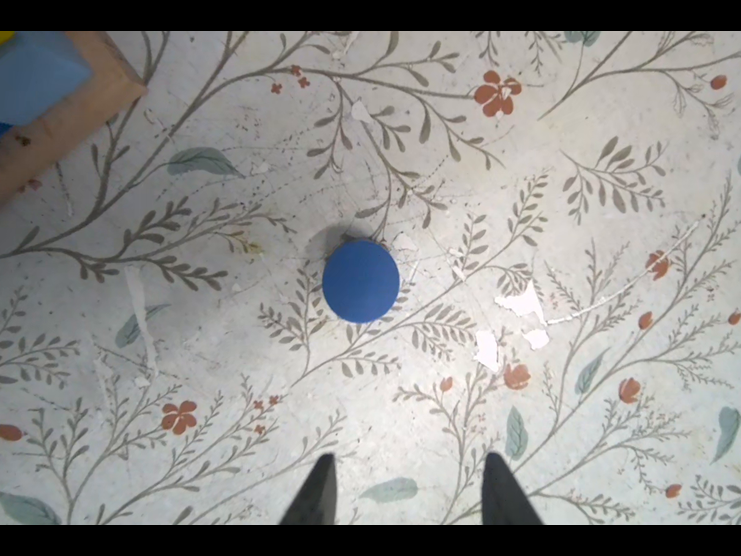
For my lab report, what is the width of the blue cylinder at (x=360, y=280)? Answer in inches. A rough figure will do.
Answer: 1in
